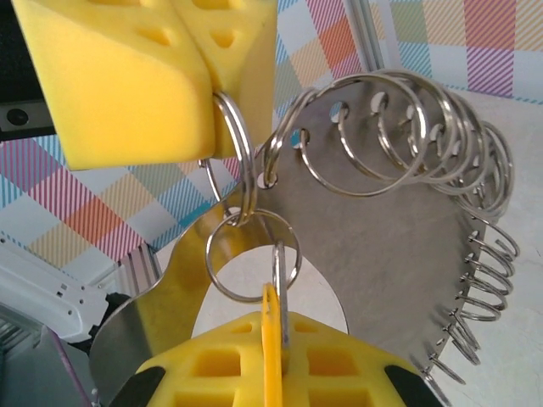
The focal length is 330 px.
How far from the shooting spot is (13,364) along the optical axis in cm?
69.8

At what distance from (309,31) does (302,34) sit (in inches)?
0.72

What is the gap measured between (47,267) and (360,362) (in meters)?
0.455

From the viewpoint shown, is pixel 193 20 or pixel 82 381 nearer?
pixel 193 20

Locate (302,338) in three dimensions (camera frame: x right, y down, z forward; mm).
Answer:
(8, 30, 75)

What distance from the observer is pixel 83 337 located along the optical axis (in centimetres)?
42.4

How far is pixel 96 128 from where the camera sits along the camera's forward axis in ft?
0.199

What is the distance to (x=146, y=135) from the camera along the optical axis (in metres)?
0.059

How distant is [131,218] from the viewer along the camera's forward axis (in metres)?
0.756

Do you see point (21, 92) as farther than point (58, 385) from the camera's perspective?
No

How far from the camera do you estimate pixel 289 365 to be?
0.210 ft

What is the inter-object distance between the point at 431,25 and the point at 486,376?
0.627 meters

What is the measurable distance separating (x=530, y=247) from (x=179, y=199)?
2.168 feet

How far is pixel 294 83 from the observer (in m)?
0.794

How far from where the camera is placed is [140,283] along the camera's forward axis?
0.697m

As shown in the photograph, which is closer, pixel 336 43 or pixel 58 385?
pixel 58 385

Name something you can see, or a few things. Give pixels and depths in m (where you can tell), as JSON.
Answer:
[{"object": "keyring", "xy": [279, 298]}, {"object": "small ring", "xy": [221, 286]}, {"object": "small yellow key", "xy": [270, 340], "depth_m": 0.061}]

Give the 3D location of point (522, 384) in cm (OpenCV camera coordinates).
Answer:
(25.0, 17.7, 32.5)
